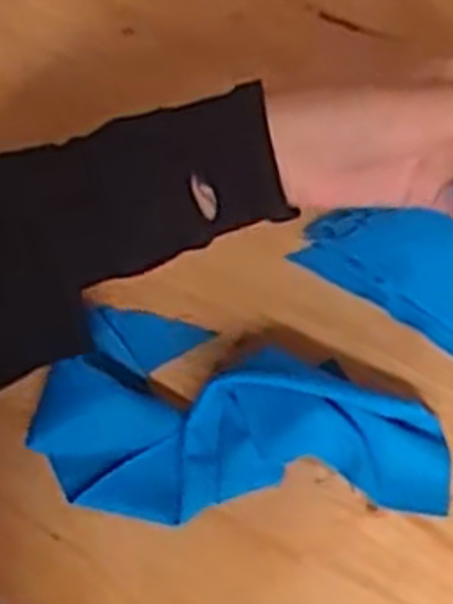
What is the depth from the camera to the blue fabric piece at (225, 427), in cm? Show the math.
Edges: (41, 393), (448, 502)
Actual span parallel to the image plane: about 19.5 cm
Apparent span = sqrt((448 - 41)^2 + (502 - 393)^2) = 421 px
Focal length: about 1050 px
Depth = focal length * actual span / apparent span = 1050 * 19.5 / 421 = 48.6 cm
